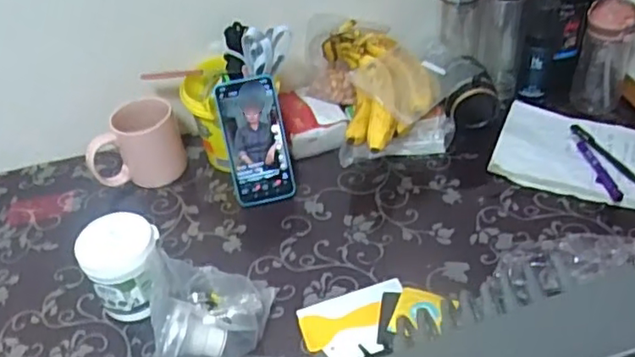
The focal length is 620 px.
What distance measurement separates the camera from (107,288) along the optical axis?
0.679 metres

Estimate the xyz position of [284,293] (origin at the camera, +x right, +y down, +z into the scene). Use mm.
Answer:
(-38, 135, 727)

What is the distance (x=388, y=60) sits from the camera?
0.878 meters

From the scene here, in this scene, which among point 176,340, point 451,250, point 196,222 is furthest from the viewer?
point 196,222

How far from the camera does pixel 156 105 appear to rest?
867 mm

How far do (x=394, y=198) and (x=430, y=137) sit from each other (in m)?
0.109

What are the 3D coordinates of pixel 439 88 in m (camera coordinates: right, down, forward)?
(0.172, -0.127, 0.866)

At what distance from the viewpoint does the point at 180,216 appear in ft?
2.753

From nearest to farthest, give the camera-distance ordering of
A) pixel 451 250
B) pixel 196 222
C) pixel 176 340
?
pixel 176 340 → pixel 451 250 → pixel 196 222

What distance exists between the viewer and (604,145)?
2.737ft

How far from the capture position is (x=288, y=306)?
28.11 inches

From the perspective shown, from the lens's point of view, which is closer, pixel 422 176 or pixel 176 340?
pixel 176 340

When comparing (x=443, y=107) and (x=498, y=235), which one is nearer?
(x=498, y=235)

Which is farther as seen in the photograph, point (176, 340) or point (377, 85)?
point (377, 85)

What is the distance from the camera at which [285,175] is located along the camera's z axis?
2.743 feet

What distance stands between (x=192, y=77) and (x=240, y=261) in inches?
11.14

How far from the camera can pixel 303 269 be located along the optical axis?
756 millimetres

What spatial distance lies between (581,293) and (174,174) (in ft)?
2.331

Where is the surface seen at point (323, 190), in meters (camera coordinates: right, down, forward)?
(0.008, 0.017, 0.853)

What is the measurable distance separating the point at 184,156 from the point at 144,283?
28.1 centimetres

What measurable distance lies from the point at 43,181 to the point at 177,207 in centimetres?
23.1

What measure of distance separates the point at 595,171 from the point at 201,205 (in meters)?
0.527

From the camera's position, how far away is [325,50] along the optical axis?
90.3 centimetres
